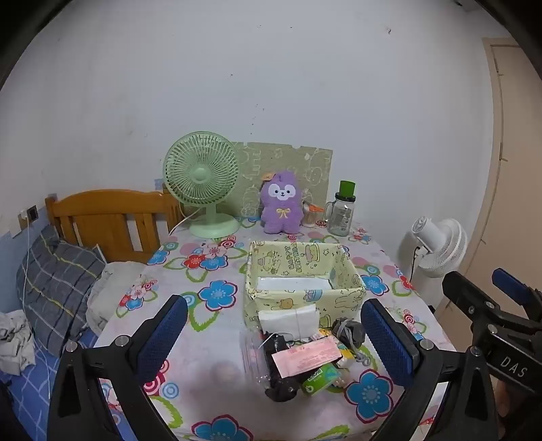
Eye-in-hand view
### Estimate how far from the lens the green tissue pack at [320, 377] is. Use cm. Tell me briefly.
Approximately 23.7cm.

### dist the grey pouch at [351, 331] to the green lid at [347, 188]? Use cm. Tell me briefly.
Roughly 47.9cm in a straight line.

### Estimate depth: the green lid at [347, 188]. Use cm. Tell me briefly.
Depth: 64.5cm.

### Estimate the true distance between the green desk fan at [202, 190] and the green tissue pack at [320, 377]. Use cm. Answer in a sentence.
It's about 50.7cm.

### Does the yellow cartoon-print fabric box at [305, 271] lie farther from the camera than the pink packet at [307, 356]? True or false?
true

